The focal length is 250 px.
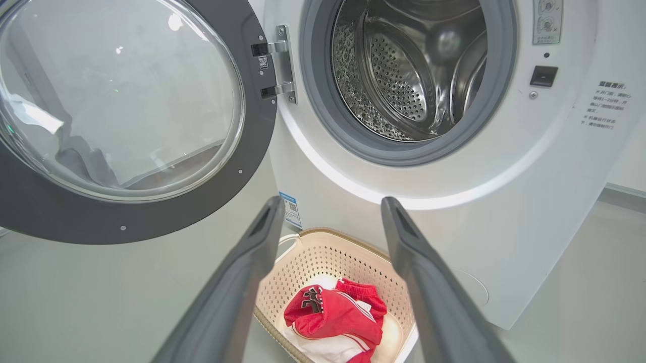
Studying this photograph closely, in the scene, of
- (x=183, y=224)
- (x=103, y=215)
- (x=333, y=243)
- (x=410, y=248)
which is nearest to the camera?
(x=410, y=248)

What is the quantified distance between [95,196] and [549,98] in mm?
589

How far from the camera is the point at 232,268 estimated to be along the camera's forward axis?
0.239 feet

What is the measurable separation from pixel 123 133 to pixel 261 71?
239 mm

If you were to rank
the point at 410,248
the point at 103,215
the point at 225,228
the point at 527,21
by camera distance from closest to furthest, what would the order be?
the point at 410,248
the point at 527,21
the point at 103,215
the point at 225,228

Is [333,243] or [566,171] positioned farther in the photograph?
[333,243]

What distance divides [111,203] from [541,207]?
23.45 inches

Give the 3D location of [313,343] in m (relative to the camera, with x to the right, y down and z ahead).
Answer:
(-0.017, 0.234, 0.400)

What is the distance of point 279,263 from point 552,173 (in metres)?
0.46

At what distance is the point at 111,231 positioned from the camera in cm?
35.9

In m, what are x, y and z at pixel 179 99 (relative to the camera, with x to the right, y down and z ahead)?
(-0.210, -0.149, 0.355)

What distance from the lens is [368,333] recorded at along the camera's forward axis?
0.42 m

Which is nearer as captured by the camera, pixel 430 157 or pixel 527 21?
pixel 527 21

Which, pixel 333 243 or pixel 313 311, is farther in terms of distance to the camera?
pixel 333 243

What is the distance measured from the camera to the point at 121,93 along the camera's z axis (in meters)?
0.31

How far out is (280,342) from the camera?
36.8 cm

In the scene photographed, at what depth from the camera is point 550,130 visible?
0.915 ft

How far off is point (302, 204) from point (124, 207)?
37.0 centimetres

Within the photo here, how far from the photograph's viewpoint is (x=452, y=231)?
41.5 cm

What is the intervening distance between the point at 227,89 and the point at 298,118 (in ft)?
0.52

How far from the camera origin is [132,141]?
33.6cm

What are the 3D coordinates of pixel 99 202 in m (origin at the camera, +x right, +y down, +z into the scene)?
(-0.315, 0.002, 0.335)

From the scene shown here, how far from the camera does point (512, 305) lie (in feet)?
1.40
